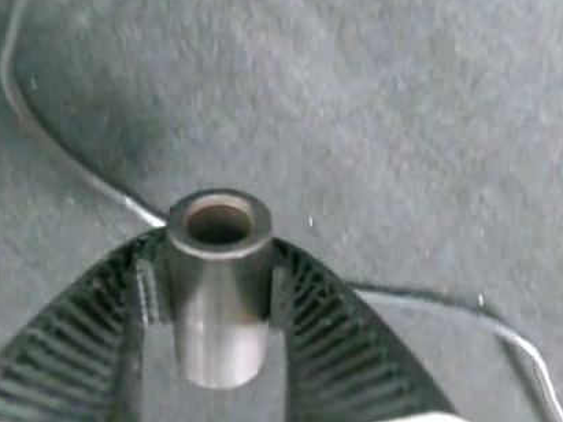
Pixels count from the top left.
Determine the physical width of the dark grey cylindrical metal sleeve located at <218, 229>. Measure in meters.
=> About 0.019 meters.
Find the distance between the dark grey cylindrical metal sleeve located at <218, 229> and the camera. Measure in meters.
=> About 0.126 meters.
